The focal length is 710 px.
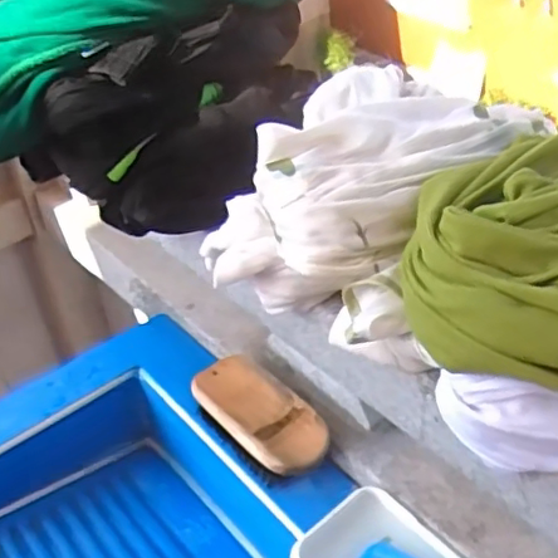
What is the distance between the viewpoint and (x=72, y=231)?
859 millimetres

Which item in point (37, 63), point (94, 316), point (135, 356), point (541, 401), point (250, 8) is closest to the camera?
point (541, 401)

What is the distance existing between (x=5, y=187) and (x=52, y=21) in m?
0.463

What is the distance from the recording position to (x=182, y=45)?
0.487 metres

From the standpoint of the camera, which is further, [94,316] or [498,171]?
[94,316]

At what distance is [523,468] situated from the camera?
36.0 centimetres

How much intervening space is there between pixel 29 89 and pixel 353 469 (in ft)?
1.196

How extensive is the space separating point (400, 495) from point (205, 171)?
10.86 inches

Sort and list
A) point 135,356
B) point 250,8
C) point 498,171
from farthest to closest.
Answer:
point 135,356 > point 250,8 > point 498,171

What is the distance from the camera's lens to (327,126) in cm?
40.1

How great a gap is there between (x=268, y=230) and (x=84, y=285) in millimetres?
634

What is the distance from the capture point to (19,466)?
63.5cm

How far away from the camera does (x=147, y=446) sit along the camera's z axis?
0.710 m

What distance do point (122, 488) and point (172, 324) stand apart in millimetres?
154

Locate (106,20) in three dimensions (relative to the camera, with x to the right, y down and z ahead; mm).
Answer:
(-114, -171, 459)

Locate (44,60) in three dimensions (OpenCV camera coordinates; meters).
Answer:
(-0.152, -0.141, 0.454)

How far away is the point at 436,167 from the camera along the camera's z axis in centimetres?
39.7

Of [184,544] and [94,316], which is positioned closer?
[184,544]

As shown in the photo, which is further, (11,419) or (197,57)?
(11,419)

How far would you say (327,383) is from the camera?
0.597 meters

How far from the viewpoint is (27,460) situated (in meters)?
0.639

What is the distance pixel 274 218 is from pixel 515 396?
15.9cm

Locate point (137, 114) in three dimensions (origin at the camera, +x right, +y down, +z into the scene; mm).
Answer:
(-96, -111, 476)
